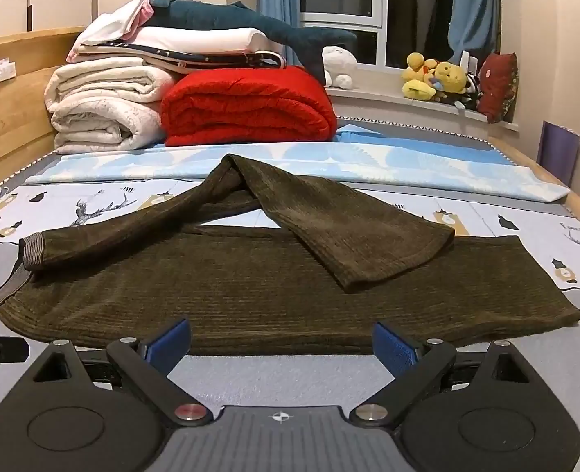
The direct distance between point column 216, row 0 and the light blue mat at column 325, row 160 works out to 1.066 metres.
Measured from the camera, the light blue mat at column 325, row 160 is 0.816 metres away.
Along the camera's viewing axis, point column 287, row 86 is 0.841 metres out.
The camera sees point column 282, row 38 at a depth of 0.949 metres.
